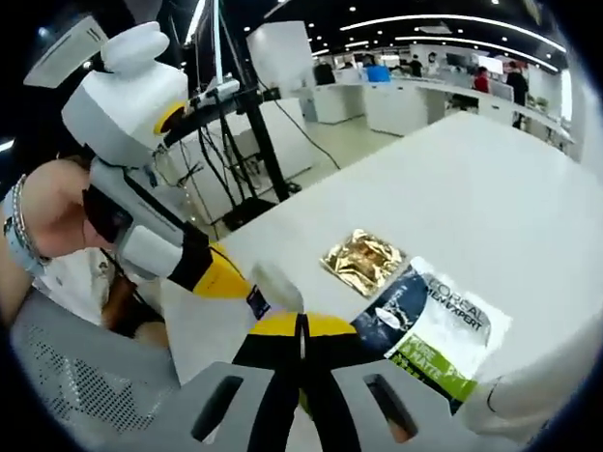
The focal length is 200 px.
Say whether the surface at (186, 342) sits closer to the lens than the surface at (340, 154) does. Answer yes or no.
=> yes
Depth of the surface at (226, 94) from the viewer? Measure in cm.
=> 23.3 centimeters
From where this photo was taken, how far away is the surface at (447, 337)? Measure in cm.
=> 10.8 centimeters
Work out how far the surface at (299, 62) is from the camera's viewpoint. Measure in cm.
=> 312.1 centimeters
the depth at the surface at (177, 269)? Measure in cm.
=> 9.2 centimeters
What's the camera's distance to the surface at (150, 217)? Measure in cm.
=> 8.1 centimeters
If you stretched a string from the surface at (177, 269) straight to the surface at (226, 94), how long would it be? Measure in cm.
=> 25.7 centimeters
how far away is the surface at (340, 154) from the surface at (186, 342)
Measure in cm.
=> 228.8 centimeters
